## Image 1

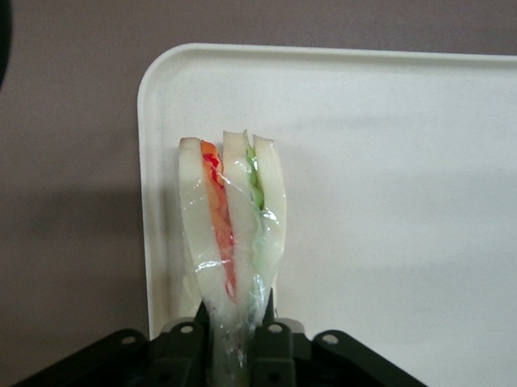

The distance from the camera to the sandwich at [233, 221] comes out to 14.2 cm.
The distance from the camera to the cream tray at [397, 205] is 21.3 cm.
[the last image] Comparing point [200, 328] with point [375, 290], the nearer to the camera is point [200, 328].
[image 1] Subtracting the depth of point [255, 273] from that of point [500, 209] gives 8.2 cm.
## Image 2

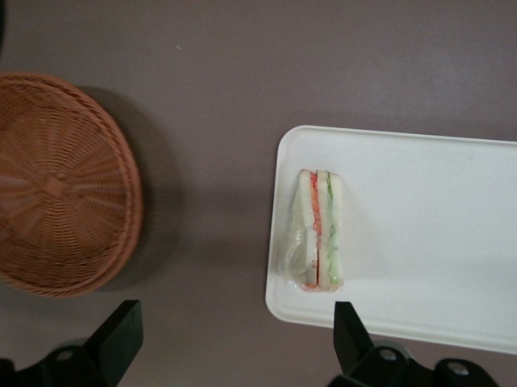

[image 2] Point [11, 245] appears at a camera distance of 48.1 cm.
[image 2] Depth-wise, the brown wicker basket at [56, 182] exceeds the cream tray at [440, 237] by 6.3 cm.
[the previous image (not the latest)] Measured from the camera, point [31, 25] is 19.0 cm away.
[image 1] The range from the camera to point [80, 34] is 19.2 cm.
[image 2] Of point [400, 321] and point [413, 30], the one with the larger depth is point [400, 321].
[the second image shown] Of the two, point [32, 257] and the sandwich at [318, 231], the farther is point [32, 257].
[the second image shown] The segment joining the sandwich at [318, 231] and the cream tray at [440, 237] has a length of 16.0 cm.
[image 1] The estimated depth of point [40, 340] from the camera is 22.0 cm.
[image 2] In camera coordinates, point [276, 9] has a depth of 38.7 cm.
